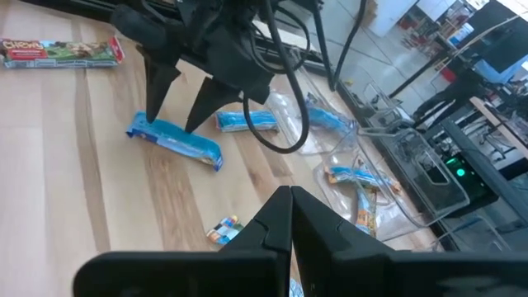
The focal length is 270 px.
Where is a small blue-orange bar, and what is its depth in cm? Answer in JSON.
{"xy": [223, 233], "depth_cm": 29.3}
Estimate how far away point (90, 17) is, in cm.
39.0
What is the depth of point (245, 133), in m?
0.42
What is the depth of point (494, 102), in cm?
284.2
